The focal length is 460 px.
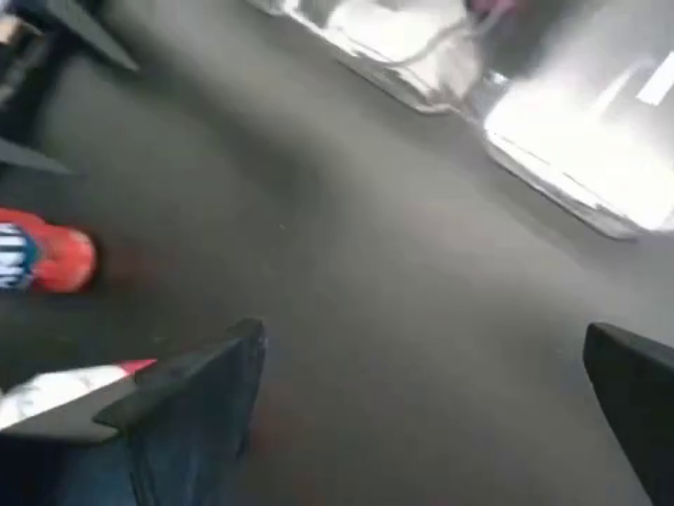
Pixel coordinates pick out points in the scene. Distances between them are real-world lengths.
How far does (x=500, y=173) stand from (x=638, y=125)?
0.331ft

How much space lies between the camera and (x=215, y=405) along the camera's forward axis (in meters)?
0.08

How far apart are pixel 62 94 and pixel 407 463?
54.4 cm

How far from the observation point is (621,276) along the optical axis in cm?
29.9

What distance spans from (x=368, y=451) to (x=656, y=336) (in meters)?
0.23

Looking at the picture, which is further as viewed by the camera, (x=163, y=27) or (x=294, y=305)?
(x=163, y=27)

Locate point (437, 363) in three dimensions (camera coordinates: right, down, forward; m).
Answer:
(0.078, 0.085, 0.346)

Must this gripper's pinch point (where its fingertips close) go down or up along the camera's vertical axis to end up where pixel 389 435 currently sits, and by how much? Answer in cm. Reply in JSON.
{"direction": "down", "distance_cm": 12.4}

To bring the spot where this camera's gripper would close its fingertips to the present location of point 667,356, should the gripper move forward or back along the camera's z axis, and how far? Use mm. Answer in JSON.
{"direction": "back", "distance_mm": 30}

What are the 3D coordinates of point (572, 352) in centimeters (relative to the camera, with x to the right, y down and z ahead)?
(16.7, 7.1, 30.7)

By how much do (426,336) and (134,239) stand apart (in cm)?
31.7

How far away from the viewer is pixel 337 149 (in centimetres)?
40.1

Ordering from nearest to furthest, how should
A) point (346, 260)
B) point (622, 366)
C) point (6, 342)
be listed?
point (622, 366) → point (346, 260) → point (6, 342)

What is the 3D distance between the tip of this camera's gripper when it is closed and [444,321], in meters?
0.25

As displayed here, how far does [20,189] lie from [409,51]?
47.5 cm

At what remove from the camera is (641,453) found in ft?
0.27

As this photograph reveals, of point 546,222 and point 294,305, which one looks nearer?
point 546,222

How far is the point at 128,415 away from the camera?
0.209 ft

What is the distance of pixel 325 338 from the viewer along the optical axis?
0.39m

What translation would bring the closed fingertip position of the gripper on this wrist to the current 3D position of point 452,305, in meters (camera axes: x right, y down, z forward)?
(0.068, 0.022, 0.238)

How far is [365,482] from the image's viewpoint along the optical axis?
0.36m

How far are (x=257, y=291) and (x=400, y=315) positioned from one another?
0.445 feet

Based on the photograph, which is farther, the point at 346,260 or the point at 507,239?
the point at 346,260

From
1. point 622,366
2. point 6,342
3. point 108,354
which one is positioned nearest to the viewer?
point 622,366

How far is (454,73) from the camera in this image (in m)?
0.36

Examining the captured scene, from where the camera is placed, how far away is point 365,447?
14.26 inches

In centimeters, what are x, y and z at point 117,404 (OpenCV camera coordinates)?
(-3.1, 2.1, 6.7)
